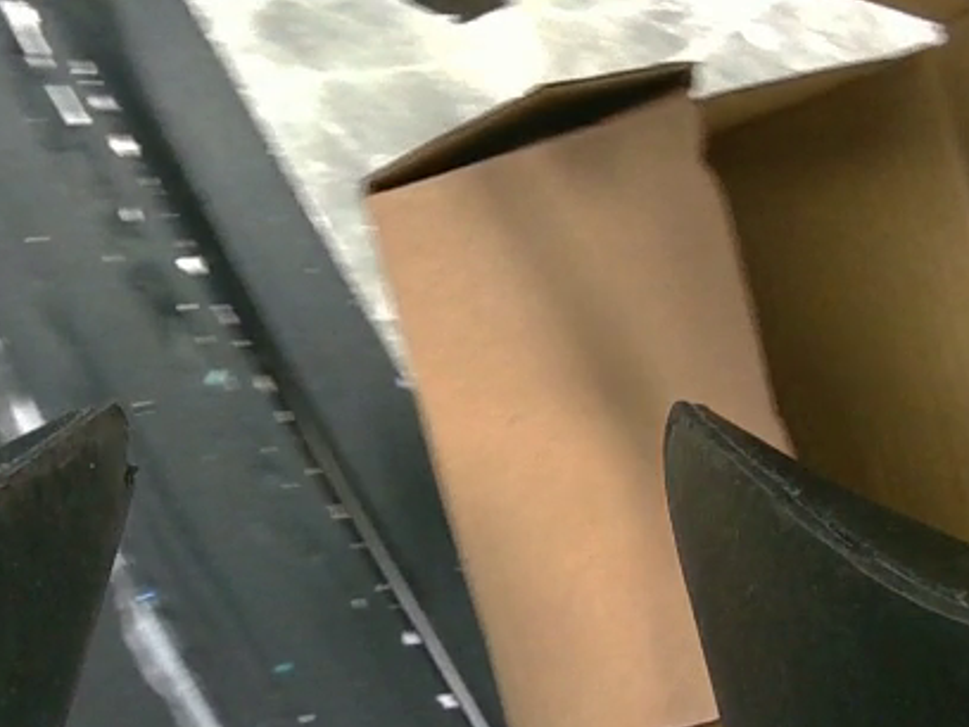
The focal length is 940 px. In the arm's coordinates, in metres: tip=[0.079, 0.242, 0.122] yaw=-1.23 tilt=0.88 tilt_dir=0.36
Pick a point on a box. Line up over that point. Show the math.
Box: pixel (896, 262)
Spot straight below the gripper: (421, 377)
Error right in the picture ≈ 0.091 m
Error up in the picture ≈ 0.027 m
Picture right, in the arm's axes = (cos(yaw), sin(yaw)) = (cos(-1.23), sin(-1.23)) = (0.334, -0.942)
Picture up, in the arm's axes = (-sin(yaw), cos(yaw)) = (0.942, 0.334)
Move = error right × picture right + error up × picture up = 0.091 × (0.334, -0.942) + 0.027 × (0.942, 0.334) = (0.056, -0.077) m
New position = tip + move = (0.079, 0.242) + (0.056, -0.077) = (0.135, 0.165) m
Distance to move = √(0.056² + (-0.077)²) = 0.095 m
Lined up to begin with (within 0.02 m)? 0.095 ≥ 0.02, so no
